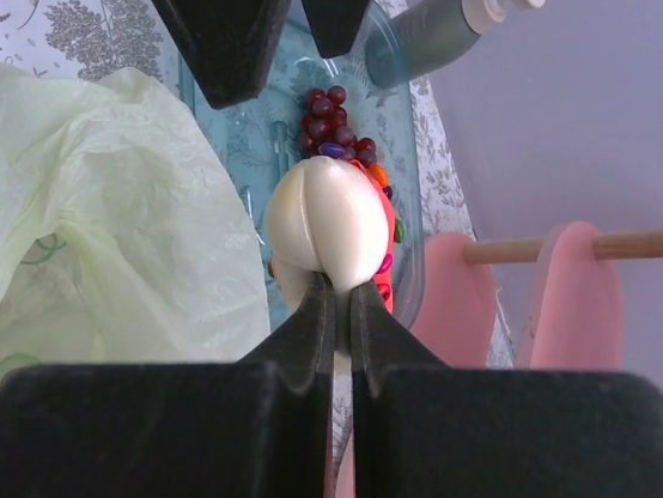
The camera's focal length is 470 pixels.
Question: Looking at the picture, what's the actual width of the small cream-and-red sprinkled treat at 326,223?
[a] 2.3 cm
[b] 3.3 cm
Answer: [b]

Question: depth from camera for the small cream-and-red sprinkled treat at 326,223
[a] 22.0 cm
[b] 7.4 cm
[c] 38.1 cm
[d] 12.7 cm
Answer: [d]

